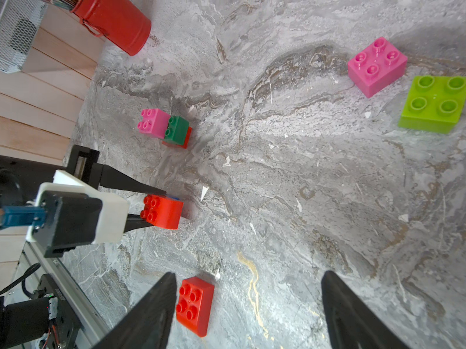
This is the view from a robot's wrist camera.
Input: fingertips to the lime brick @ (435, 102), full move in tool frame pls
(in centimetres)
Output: right 13 centimetres, up 7 centimetres, forward 9 centimetres
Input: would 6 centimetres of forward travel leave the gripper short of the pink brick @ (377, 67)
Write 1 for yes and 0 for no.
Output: 1
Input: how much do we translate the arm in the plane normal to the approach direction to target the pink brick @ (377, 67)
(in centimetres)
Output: right 10 centimetres, up 9 centimetres
